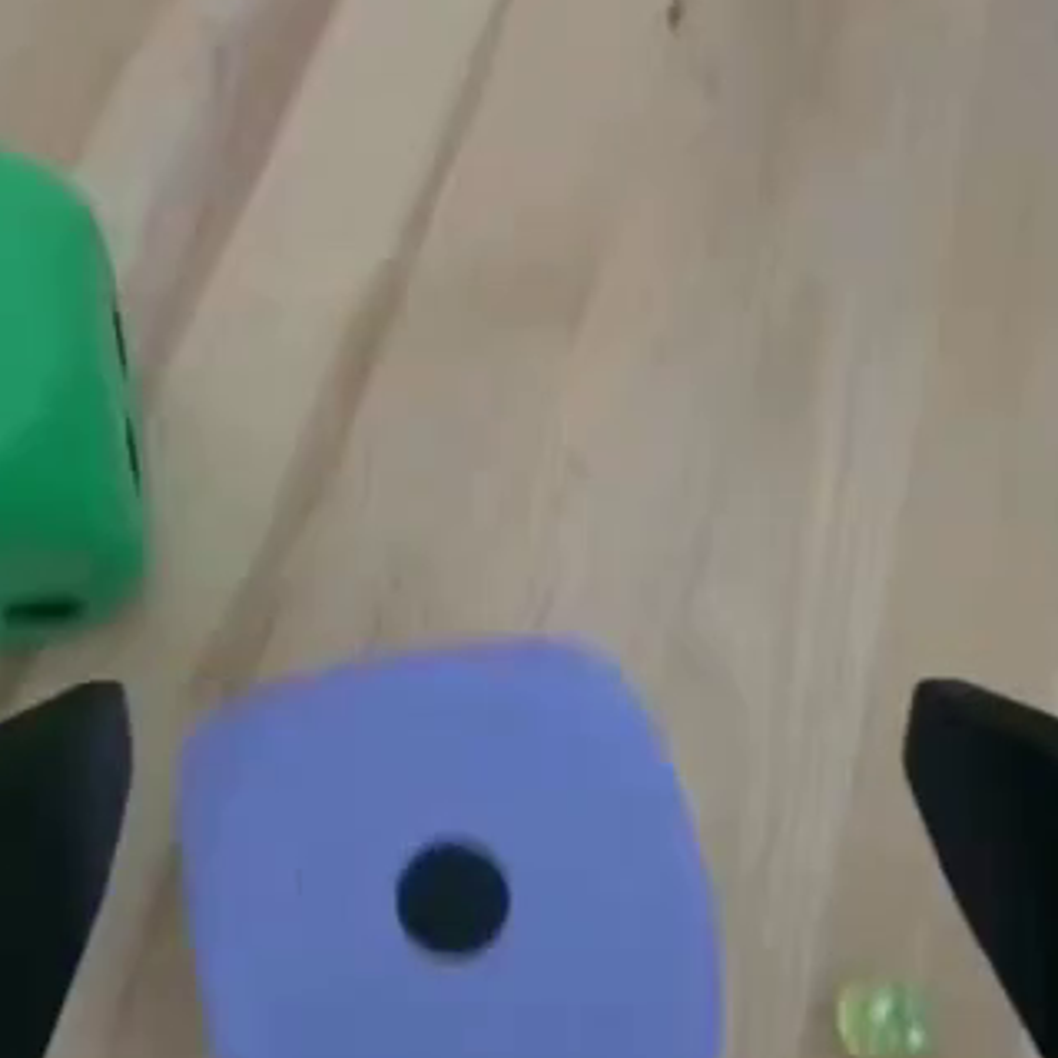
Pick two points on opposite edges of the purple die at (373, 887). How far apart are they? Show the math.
Real span ≈ 7.8 cm
Opposite edges: (187, 887), (708, 887)
Span in pixels = 708 - 187 = 521 px
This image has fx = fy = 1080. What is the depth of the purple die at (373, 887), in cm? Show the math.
Depth = focal length × real span / span in pixels = 1080 × 7.8 / 521 = 16.2 cm
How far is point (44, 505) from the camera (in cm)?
18.0
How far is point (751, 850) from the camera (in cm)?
24.3
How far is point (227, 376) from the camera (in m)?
0.265
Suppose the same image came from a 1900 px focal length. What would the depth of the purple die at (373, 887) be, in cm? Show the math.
Depth = focal length × real span / span in pixels = 1900 × 7.8 / 521 = 28.4 cm
